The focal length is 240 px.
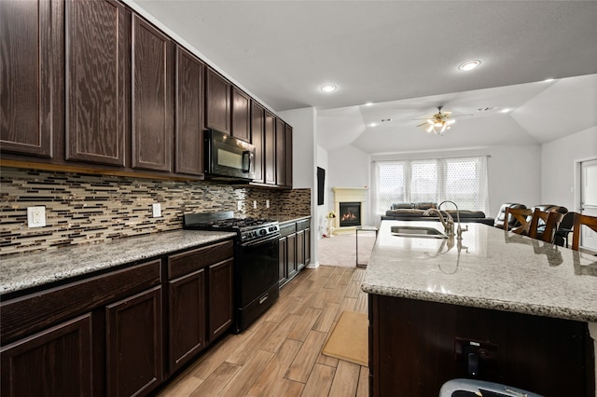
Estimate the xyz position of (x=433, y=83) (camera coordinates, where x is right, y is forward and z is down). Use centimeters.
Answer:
(171, 308, -146)

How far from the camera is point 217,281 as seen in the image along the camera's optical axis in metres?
1.85

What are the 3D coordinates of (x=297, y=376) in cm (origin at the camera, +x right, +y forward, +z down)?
(-1, 160, 118)

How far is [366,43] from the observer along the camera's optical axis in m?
2.27

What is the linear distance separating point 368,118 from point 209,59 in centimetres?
435

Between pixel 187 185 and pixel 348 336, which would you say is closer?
pixel 348 336

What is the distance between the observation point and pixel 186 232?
209cm

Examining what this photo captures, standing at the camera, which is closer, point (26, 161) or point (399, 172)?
point (26, 161)

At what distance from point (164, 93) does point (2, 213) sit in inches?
44.4

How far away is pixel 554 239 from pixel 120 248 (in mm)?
3294

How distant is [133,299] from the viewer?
1.26m

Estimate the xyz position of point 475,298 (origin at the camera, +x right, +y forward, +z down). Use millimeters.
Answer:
(530, 727, 301)

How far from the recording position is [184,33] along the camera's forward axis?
6.99 feet

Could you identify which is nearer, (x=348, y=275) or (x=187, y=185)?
(x=187, y=185)

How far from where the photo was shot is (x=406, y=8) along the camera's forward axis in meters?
1.86

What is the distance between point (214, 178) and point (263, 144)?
3.31ft

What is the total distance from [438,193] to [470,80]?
224 inches

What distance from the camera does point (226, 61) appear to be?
259 cm

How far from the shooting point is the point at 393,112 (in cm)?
542

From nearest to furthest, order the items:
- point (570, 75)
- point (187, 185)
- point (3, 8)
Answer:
point (3, 8) < point (187, 185) < point (570, 75)

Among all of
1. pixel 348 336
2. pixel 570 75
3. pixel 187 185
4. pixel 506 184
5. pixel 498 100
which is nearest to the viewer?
pixel 348 336

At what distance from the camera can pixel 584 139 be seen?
5.42 metres

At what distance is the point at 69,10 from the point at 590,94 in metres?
7.28
